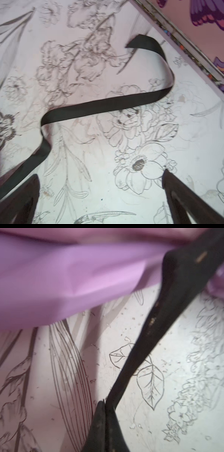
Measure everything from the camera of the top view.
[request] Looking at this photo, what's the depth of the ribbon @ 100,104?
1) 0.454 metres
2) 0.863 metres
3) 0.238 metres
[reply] 3) 0.238 metres
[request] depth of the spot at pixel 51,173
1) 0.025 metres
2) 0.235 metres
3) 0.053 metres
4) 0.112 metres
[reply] 2) 0.235 metres
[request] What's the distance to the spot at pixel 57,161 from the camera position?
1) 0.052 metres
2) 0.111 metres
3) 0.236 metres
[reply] 3) 0.236 metres
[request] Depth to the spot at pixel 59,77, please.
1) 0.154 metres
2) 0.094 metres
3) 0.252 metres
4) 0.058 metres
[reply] 3) 0.252 metres
